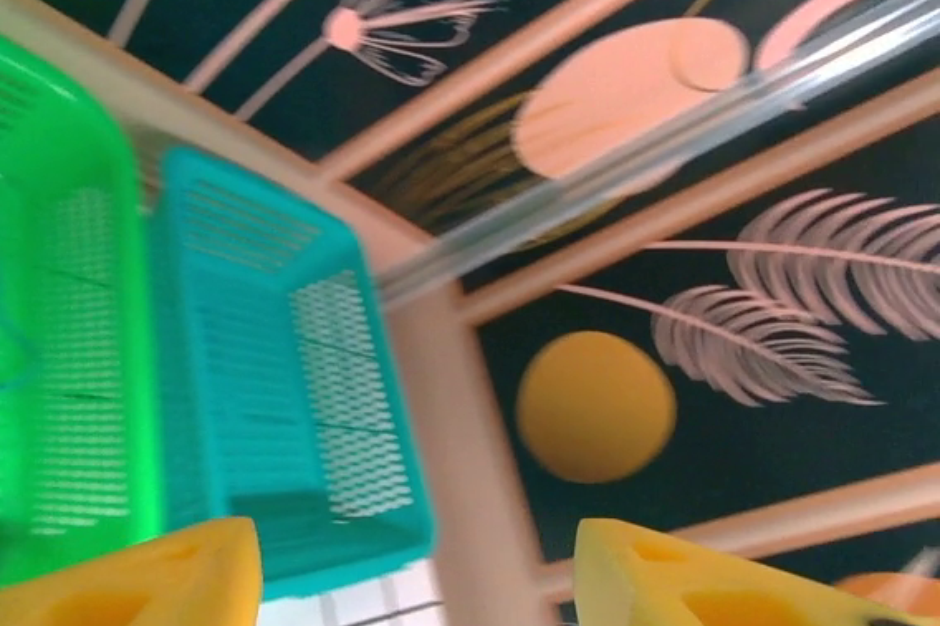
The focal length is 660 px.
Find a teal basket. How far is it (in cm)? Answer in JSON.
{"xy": [287, 429], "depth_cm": 64.8}
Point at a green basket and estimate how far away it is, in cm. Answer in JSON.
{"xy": [19, 431], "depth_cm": 42.2}
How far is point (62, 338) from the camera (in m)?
0.438
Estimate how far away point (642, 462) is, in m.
0.723
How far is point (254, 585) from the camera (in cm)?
9.2
